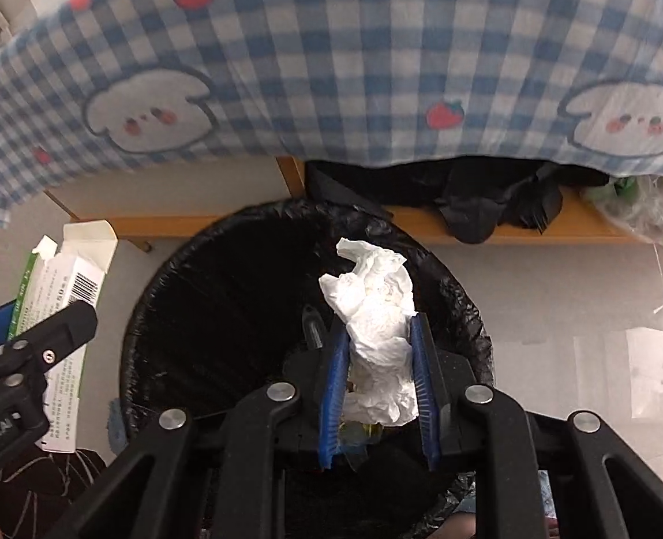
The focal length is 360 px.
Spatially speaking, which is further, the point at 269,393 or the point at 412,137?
the point at 412,137

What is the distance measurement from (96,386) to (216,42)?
640mm

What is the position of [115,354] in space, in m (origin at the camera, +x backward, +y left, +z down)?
(-0.552, 0.398, 0.160)

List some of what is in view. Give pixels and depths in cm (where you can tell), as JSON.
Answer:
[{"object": "box", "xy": [57, 289]}, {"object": "blue checked cloth", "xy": [362, 35], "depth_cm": 14.2}, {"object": "plastic bag", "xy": [658, 209], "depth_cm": 24.2}, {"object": "bin", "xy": [190, 312], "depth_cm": 30.4}, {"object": "crumpled white tissue", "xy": [374, 317], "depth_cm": 12.1}]

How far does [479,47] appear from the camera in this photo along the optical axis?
0.137 m

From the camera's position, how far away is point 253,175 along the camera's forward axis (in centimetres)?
31.9

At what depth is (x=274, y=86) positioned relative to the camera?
178 millimetres

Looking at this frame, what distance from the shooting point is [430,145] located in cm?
21.2

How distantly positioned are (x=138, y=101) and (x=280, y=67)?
0.343ft

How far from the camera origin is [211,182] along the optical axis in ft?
1.094

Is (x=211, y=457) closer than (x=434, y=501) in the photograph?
Yes

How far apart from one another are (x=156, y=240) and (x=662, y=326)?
35.91 inches

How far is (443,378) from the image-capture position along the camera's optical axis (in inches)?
3.44

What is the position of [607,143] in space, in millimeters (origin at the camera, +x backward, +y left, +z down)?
(-176, -185, -83)

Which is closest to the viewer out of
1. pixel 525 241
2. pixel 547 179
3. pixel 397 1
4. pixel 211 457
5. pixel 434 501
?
pixel 211 457

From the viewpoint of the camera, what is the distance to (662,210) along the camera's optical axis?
0.238 meters

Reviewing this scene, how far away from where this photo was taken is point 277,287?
1.163ft

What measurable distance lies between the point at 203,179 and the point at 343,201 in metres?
0.140
